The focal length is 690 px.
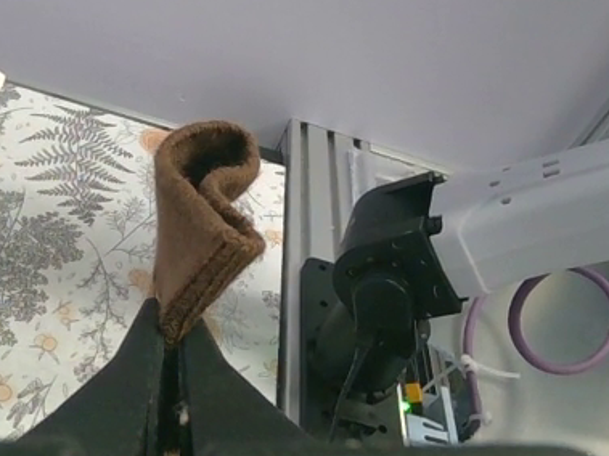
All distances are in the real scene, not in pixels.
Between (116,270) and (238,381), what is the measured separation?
0.422m

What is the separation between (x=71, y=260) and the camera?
19.31 inches

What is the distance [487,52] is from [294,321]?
0.351 m

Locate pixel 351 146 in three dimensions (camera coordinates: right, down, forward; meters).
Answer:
(0.045, -0.085, 0.745)

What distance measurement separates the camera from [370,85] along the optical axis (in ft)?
2.376

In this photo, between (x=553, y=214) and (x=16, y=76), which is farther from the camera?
(x=16, y=76)

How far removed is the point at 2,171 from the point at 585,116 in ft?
1.890

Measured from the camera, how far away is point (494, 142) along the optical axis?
2.547 feet

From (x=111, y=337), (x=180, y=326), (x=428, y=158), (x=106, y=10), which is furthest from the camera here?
(x=428, y=158)

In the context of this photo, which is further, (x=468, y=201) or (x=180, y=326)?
(x=468, y=201)

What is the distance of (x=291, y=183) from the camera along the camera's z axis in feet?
2.176

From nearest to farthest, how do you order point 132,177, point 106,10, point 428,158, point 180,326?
point 180,326, point 132,177, point 106,10, point 428,158

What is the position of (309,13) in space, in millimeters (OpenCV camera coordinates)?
(2, -204, 668)

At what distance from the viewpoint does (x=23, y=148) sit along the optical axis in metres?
0.557

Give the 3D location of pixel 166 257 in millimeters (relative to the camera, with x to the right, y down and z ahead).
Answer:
(-27, 6, 132)

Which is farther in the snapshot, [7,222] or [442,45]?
[442,45]

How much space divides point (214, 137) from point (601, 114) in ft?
2.234

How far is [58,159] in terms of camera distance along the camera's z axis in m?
0.563

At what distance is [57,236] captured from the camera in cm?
50.2

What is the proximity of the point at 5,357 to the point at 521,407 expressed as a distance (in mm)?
385

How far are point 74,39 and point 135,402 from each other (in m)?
0.650

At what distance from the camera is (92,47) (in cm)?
67.2

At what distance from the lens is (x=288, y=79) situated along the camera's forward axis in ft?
2.340
